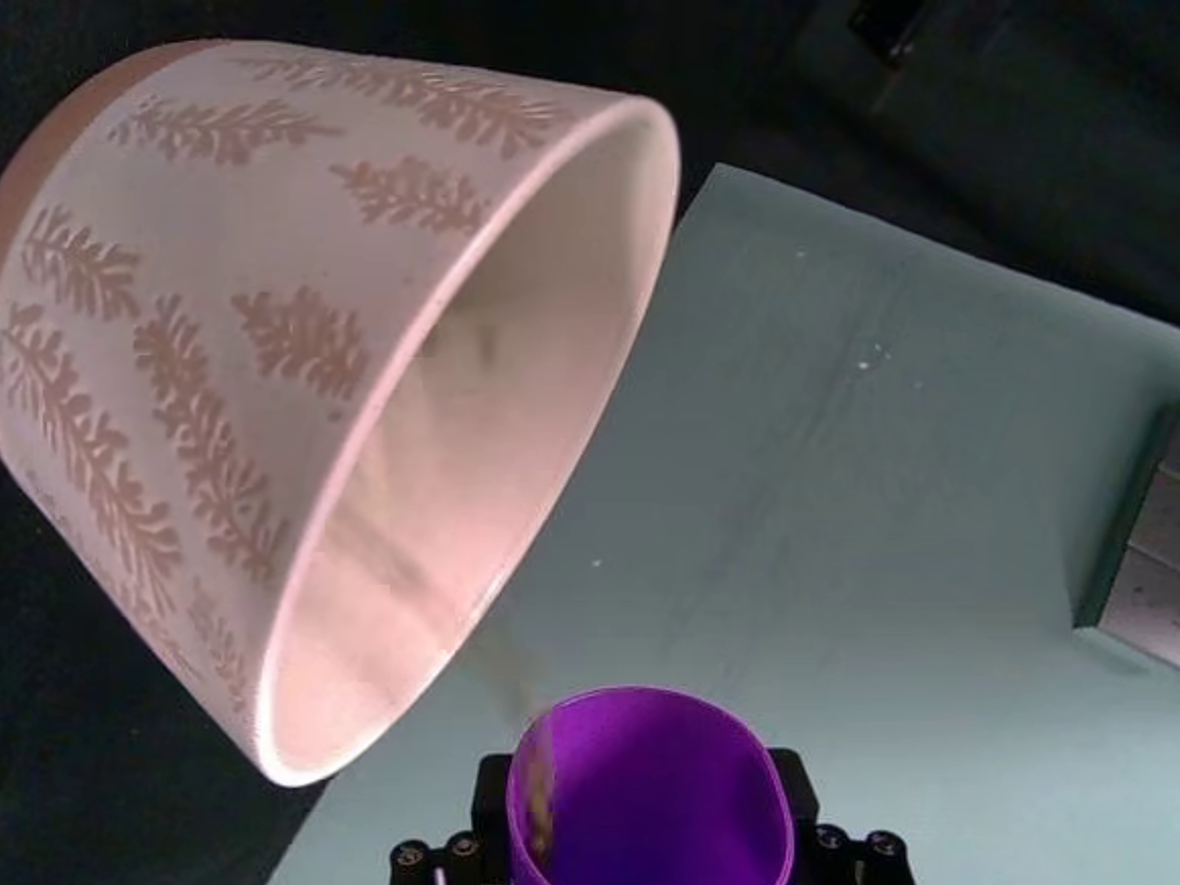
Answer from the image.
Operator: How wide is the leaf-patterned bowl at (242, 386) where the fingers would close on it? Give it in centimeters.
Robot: around 9.3 centimeters
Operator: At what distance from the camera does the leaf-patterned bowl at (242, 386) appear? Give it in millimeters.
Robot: around 94 millimeters
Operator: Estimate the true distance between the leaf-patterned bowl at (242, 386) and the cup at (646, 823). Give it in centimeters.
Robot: around 12.0 centimeters
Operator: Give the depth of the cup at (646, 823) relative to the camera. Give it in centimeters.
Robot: around 16.4 centimeters
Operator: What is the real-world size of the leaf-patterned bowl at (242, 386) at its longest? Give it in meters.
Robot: around 0.135 meters
